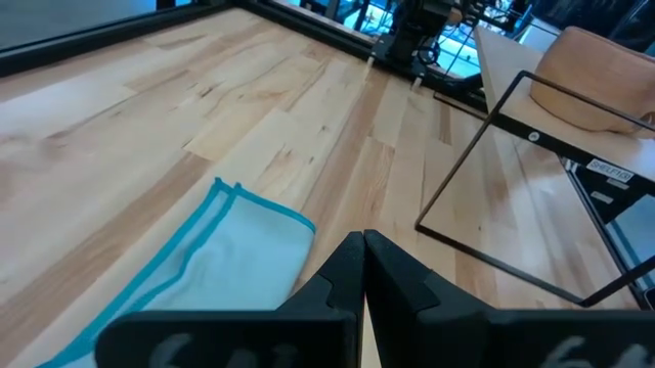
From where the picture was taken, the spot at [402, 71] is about six hundred eighty millimetres away.
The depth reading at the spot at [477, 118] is six hundred sixty-four millimetres.
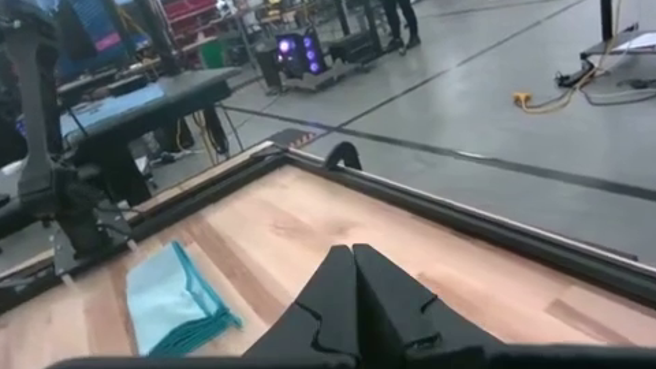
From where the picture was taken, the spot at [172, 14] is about four thousand seven hundred fifty-nine millimetres away.
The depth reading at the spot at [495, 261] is four hundred forty-two millimetres.
